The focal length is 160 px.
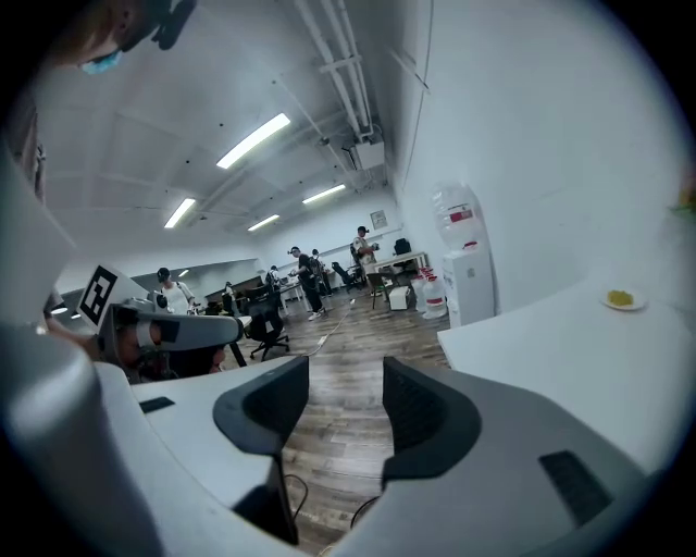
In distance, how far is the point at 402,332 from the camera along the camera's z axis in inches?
74.09

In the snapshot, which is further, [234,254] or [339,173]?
[234,254]

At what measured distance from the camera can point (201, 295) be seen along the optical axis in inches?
181.22

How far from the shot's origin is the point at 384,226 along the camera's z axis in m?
5.162

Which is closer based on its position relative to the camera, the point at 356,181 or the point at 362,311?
the point at 362,311

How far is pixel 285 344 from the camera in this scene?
89.28 inches

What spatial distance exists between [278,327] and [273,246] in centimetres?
454.8

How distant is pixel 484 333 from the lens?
1.050ft

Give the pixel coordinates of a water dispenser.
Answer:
(464, 272)

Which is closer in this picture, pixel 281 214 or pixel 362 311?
pixel 362 311

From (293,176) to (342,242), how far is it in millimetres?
2515

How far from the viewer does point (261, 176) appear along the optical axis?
10.762 ft

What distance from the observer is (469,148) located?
72.5 cm

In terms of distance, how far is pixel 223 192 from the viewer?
3210mm

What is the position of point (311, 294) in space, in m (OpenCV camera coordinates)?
(-0.756, 0.407, 3.586)

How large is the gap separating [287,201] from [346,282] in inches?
128.23

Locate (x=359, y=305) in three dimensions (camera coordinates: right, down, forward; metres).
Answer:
(0.297, 0.630, 3.501)

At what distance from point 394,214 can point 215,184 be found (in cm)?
500.1
